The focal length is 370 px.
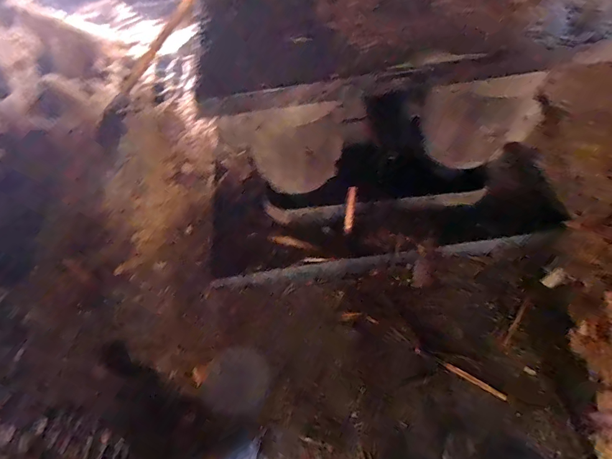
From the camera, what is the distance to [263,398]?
50.27 inches

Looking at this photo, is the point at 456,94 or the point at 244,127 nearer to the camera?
the point at 456,94

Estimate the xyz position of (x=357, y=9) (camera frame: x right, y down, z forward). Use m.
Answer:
(0.147, -0.631, 1.050)

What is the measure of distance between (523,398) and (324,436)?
0.693 meters

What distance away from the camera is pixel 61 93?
2004mm

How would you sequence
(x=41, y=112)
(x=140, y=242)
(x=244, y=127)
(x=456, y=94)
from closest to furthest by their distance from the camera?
(x=456, y=94) → (x=244, y=127) → (x=140, y=242) → (x=41, y=112)

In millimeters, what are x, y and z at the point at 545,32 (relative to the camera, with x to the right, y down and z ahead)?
(584, -481, 896)

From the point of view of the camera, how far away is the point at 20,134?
1.762 meters

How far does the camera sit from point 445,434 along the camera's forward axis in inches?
47.72

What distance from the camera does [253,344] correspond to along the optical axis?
137.8 cm

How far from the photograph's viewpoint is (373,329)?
55.95 inches

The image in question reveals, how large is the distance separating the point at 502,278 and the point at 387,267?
0.430 meters

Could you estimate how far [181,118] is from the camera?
1969 mm

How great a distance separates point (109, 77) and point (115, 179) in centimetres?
82.8

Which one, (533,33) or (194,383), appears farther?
(194,383)

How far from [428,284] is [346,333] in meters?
0.398

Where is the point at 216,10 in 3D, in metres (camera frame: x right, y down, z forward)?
(-0.300, -0.736, 1.234)

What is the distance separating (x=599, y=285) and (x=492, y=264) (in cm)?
38.1

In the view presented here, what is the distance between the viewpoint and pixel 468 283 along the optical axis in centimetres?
146.0

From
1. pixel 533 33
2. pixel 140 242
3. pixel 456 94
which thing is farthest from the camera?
pixel 140 242

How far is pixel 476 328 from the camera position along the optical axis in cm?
140.4

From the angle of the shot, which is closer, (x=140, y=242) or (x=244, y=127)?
(x=244, y=127)

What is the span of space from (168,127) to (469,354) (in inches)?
72.98
